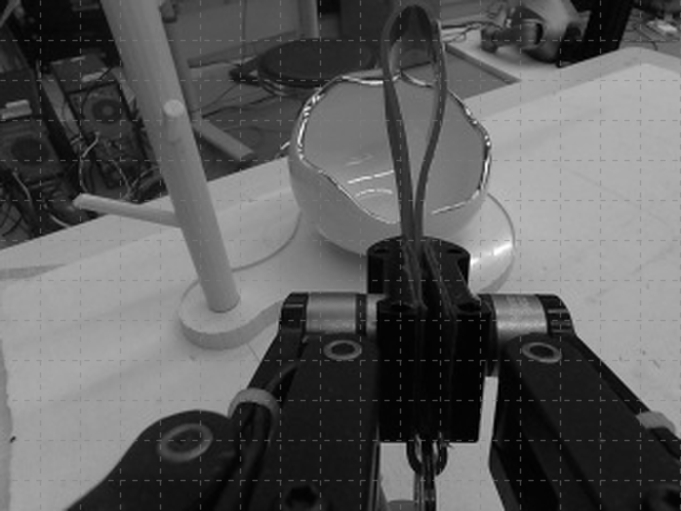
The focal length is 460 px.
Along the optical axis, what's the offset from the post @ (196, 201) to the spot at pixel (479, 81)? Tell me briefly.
Approximately 2.045 metres.
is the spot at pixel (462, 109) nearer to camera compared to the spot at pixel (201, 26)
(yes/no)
Yes.
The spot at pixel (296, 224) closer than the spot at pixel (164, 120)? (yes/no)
No.
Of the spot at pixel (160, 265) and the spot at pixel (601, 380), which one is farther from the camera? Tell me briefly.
The spot at pixel (160, 265), I'd say.
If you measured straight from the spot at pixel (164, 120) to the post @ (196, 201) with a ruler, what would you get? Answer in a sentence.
It comes to 0.047 metres.
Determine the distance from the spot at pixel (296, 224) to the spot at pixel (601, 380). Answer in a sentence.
I get 0.309 metres.
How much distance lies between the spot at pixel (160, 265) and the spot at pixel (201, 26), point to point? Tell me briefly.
Somewhere around 2.188 metres.
